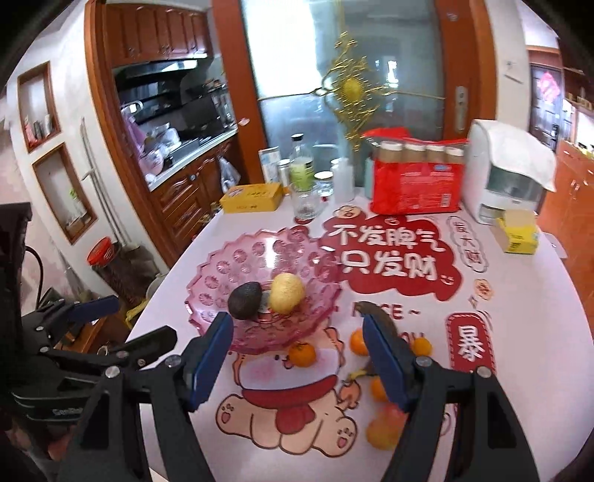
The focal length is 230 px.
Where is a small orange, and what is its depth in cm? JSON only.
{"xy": [303, 352], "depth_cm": 30.9}
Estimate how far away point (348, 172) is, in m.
0.604
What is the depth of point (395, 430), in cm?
18.3
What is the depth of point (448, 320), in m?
0.331
